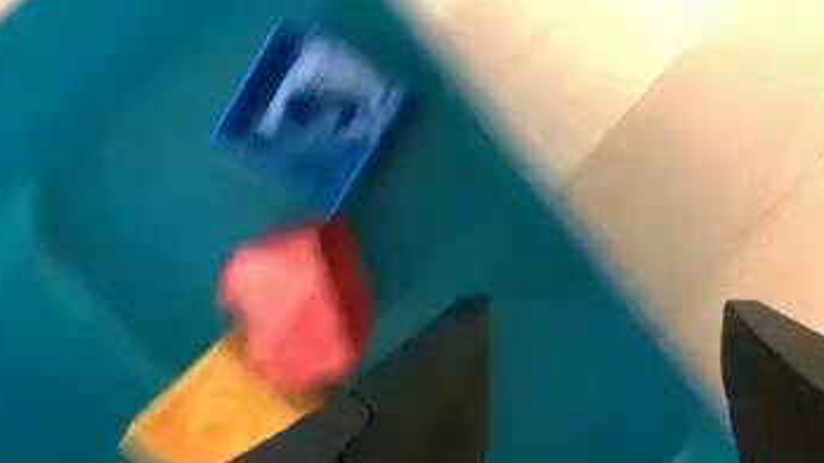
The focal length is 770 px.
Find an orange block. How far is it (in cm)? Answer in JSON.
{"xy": [213, 409], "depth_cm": 18.0}
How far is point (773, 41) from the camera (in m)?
0.197
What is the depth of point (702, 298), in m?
0.212
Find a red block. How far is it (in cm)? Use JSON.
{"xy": [301, 303], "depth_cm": 16.7}
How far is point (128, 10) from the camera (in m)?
0.152
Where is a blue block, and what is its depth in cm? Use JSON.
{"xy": [312, 114], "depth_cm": 17.1}
